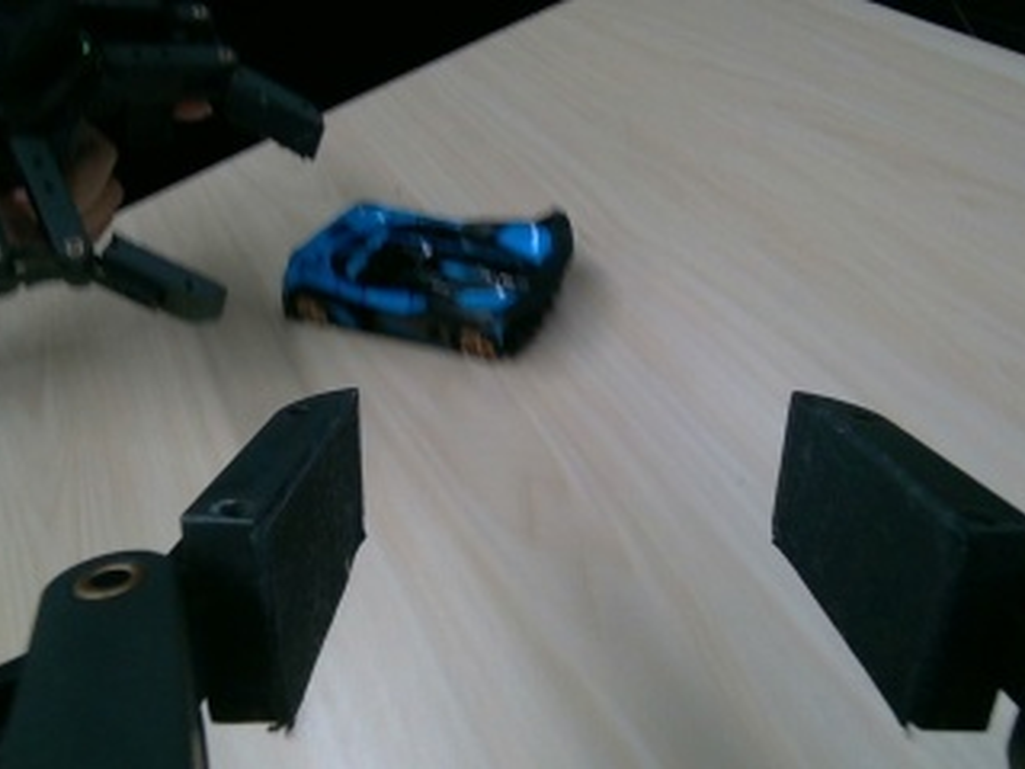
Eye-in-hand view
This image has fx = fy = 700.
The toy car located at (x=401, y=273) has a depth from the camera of 32 centimetres.
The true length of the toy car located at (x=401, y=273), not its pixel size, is 13 centimetres.
